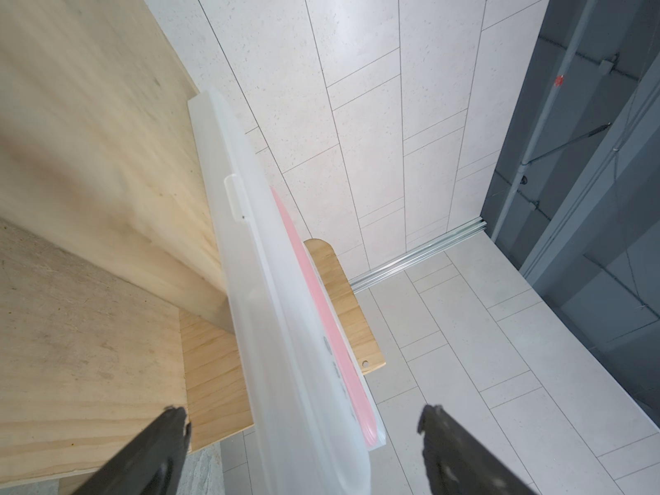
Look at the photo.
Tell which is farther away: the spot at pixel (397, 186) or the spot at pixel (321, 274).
The spot at pixel (397, 186)
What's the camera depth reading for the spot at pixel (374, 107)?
Around 19.5 inches
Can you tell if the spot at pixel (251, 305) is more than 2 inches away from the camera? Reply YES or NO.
YES
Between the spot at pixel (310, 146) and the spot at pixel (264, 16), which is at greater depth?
The spot at pixel (310, 146)
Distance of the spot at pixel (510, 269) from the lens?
Around 32.7 inches
